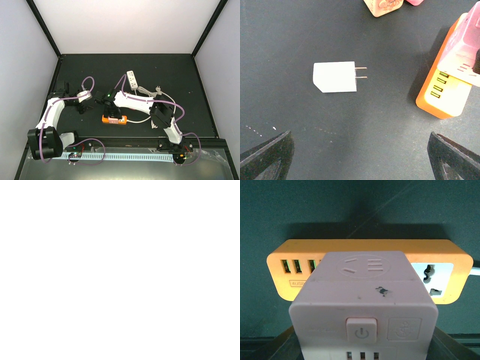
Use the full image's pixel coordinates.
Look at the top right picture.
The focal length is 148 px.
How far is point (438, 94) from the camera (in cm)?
18.2
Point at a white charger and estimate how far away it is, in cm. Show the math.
Position in the image: (335, 77)
Opposite edges: (312, 78), (356, 76)
Size in pixels = √((356 − 312)² + (78 − 76)²) = 44 px
True size ≈ 5.3 cm
Distance from the camera = focal length × true size / size in pixels = 148 × 5.3 / 44 = 17.8 cm
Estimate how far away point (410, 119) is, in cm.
20.8
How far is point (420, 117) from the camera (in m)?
0.209
